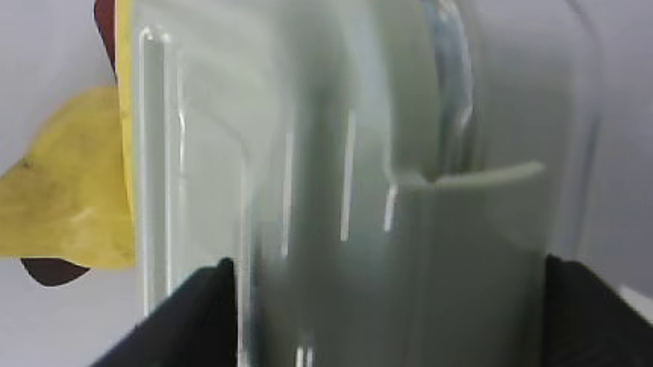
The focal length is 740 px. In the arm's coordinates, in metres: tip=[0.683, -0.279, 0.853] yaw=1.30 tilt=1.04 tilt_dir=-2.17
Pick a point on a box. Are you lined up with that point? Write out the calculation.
Box: pixel (340, 120)
Going straight down, the gripper lands at: (382, 310)
Gap right in the image ≈ 0.018 m, after correcting for the viewing angle (in raw pixels, the point is left of the landing spot)
Gap up in the image ≈ 0.034 m
Image right, in the arm's axes = (cos(yaw), sin(yaw)) = (cos(1.30), sin(1.30)) = (0.267, 0.964)
Image up, in the arm's axes = (-sin(yaw), cos(yaw)) = (-0.964, 0.267)
Move = gap right × image right + gap up × image up = 0.018 × (0.267, 0.964) + 0.034 × (-0.964, 0.267) = (-0.028, 0.026) m
New position = tip + move = (0.683, -0.279) + (-0.028, 0.026) = (0.655, -0.253) m
Length of the move = √((-0.028)² + 0.026²) = 0.038 m
Lined up (within 0.02 m)? 0.038 ≥ 0.02, so no
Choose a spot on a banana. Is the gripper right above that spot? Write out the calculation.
Banana: pixel (70, 182)
Going straight down, the gripper lands at: (382, 310)
Gap right in the image ≈ -0.187 m
Gap up in the image ≈ -0.006 m, after correcting for the viewing angle (in raw pixels, the point is above the landing spot)
Image right, in the arm's axes = (cos(yaw), sin(yaw)) = (cos(1.30), sin(1.30)) = (0.267, 0.964)
Image up, in the arm's axes = (-sin(yaw), cos(yaw)) = (-0.964, 0.267)
Move = gap right × image right + gap up × image up = -0.187 × (0.267, 0.964) + (-0.006) × (-0.964, 0.267) = (-0.044, -0.182) m
New position = tip + move = (0.683, -0.279) + (-0.044, -0.182) = (0.639, -0.461) m
Length of the move = √((-0.044)² + (-0.182)²) = 0.187 m
Lined up (within 0.02 m)? 0.187 ≥ 0.02, so no
